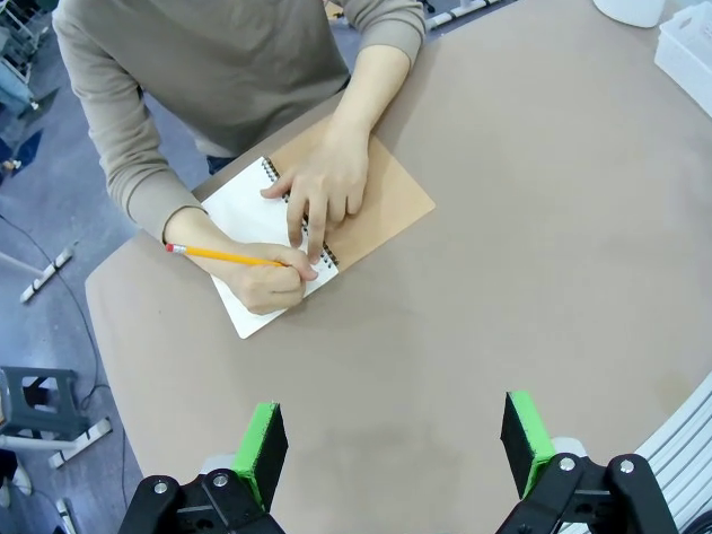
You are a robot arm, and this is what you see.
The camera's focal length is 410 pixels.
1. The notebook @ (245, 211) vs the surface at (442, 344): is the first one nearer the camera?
No.
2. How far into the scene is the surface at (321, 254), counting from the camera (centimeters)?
46.9 centimeters.
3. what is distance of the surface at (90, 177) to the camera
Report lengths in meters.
1.940 meters.
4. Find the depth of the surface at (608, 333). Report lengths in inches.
14.7 inches.
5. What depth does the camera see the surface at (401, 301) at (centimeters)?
44.0 centimeters.
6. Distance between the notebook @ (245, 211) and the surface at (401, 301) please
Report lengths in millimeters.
237 millimeters.
